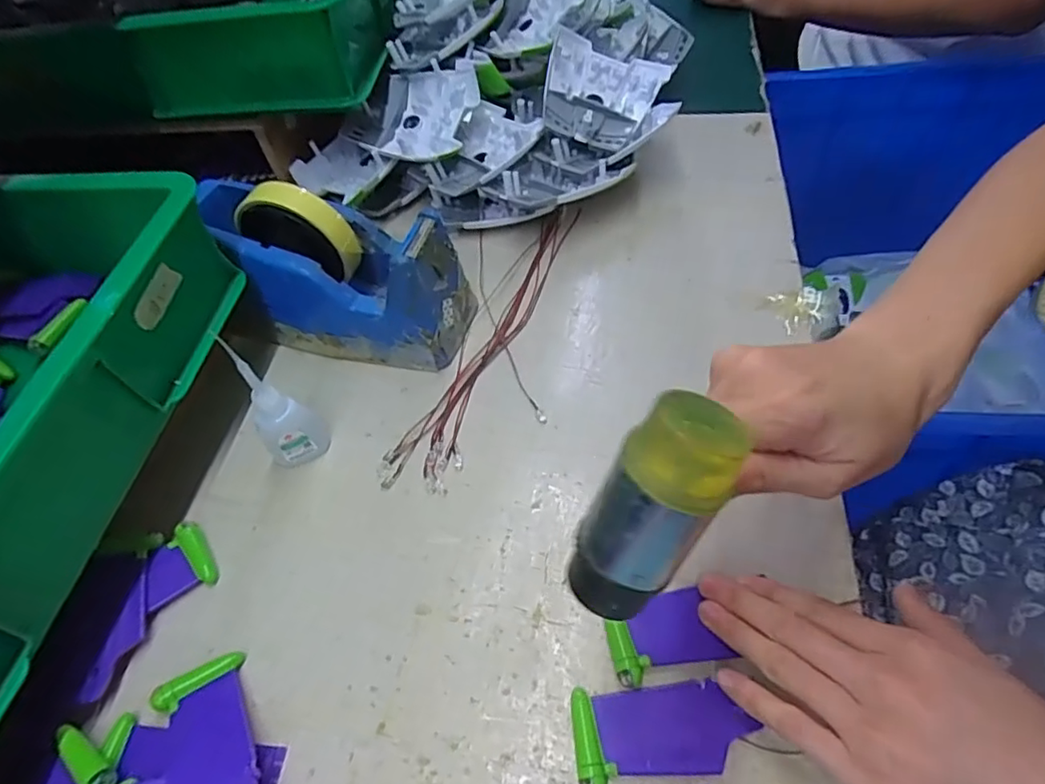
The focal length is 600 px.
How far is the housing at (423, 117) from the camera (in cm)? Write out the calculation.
Opposite edges: (460, 60), (417, 162)
Real span: about 9.4 cm
Span in the image = sqrt((460 - 417)^2 + (162 - 60)^2) = 111 px
Distance from the camera = focal length * real span / span in the image = 600 * 9.4 / 111 = 50.8 cm
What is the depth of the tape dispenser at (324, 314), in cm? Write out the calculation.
Opposite edges: (206, 227), (462, 266)
Real span: about 18.4 cm
Span in the image = sqrt((462 - 206)^2 + (266 - 227)^2) = 259 px
Distance from the camera = focal length * real span / span in the image = 600 * 18.4 / 259 = 42.6 cm
